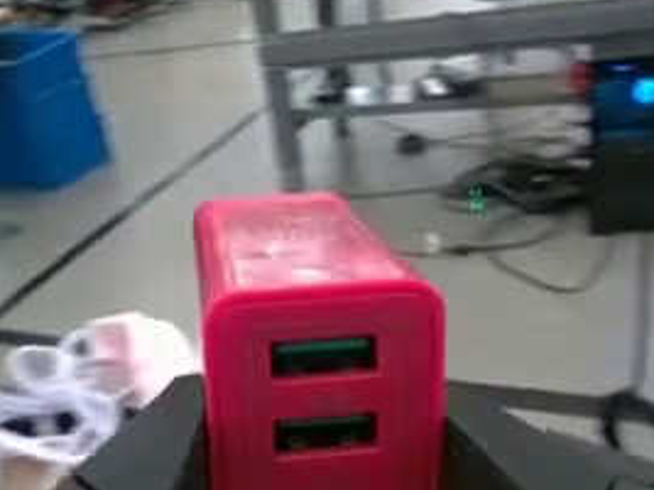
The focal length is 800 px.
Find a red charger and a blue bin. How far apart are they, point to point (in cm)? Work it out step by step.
Red charger: pixel (322, 317), depth ≈ 8.6 cm
Blue bin: pixel (18, 86), depth ≈ 313.5 cm
Difference in the image plane ≈ 114.9 cm
Depth difference = 313.5 - 8.6 = 304.9 cm
Distance = √(difference in the image plane² + depth difference²) = √(114.9² + 304.9²) = 325.8 cm
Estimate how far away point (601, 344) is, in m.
1.70
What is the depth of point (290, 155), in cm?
284.3
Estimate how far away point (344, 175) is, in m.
2.86
